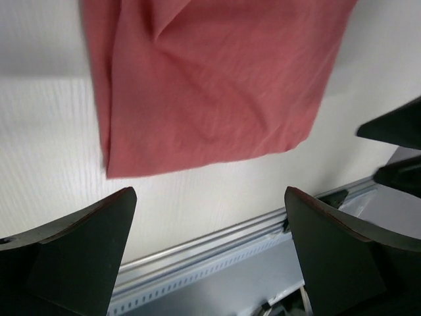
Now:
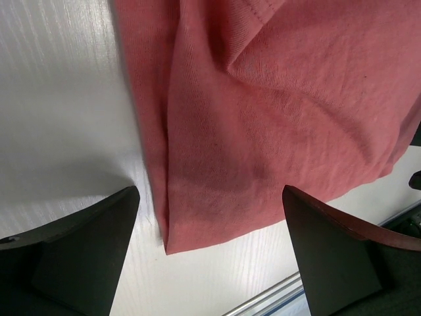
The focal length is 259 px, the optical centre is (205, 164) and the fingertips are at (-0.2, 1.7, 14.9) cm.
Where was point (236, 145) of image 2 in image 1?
[160, 97]
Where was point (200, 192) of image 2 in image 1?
[133, 129]
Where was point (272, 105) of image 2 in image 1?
[189, 73]
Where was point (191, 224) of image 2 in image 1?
[127, 154]
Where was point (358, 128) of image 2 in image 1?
[252, 100]
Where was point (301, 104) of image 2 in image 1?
[212, 76]
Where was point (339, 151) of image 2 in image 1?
[242, 116]
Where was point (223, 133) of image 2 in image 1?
[151, 88]
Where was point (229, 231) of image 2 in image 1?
[155, 164]
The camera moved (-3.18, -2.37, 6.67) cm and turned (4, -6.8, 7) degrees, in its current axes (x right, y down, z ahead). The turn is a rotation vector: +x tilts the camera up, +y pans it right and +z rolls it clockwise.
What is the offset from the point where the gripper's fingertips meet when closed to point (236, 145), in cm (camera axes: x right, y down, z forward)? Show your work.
Match in image 1: (160, 97)
Lens distortion: small
With the camera's turn undone = (160, 97) rotated by (-4, 6.8, -7) degrees = (185, 121)
Parallax in x = 185 - 236 = -51 px
Pixels from centre = 185 - 205 = -20 px
Depth = (focal length * move right - pixels from centre * move ahead) / parallax = (259 * (-3.18) - (-20) * 6.67) / (-51) = (-823.62 - (-133.4)) / (-51) = -690.22 / (-51) = 13.5 cm
Right of the camera = (x - centre x) * depth / focal length = (236 - 205) * 13.5 / 259 = 1.6 cm
Down from the camera = (y - centre y) * depth / focal length = (145 - 164) * 13.5 / 259 = -1.0 cm
From the fingertips = (right, down, depth) - fingertips = (1.6, -1.0, 13.5) - (-0.2, 1.7, 14.9) = (1.8, -2.7, -1.4) cm
Between the fingers? no
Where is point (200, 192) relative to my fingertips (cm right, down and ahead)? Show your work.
Match in image 1: (133, 129)
Lens distortion: small
With the camera's turn undone = (133, 129) rotated by (-4, 6.8, -7) degrees = (163, 155)
Parallax in x = 163 - 200 = -37 px
Pixels from centre = 163 - 205 = -42 px
Depth = (focal length * move right - pixels from centre * move ahead) / parallax = (259 * (-3.18) - (-42) * 6.67) / (-37) = (-823.62 - (-280.14)) / (-37) = -543.48 / (-37) = 14.7 cm
Right of the camera = (x - centre x) * depth / focal length = (200 - 205) * 14.7 / 259 = -0.3 cm
Down from the camera = (y - centre y) * depth / focal length = (192 - 164) * 14.7 / 259 = 1.6 cm
From the fingertips = (right, down, depth) - fingertips = (-0.3, 1.6, 14.7) - (-0.2, 1.7, 14.9) = (-0.1, -0.1, -0.2) cm
Between the fingers? yes
